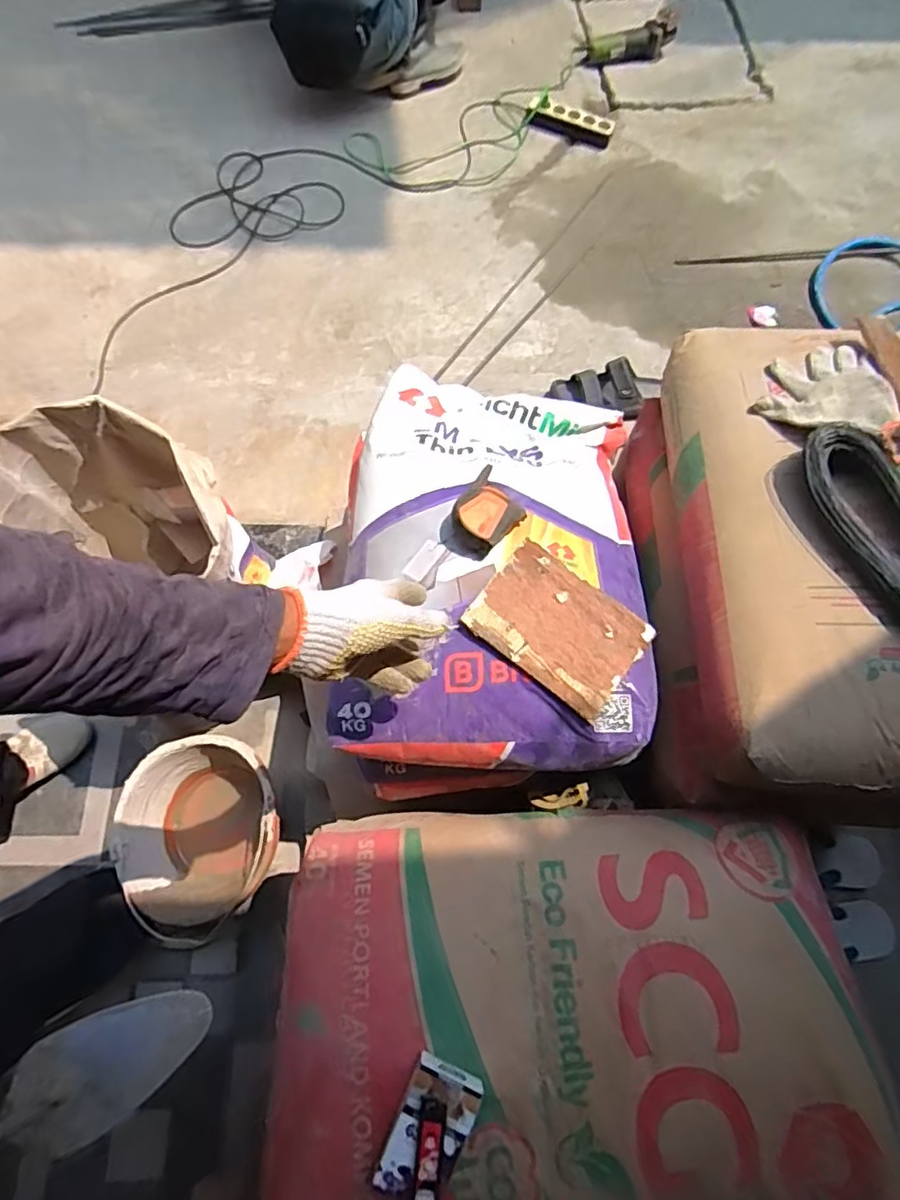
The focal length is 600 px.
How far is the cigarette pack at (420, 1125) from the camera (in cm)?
48.7
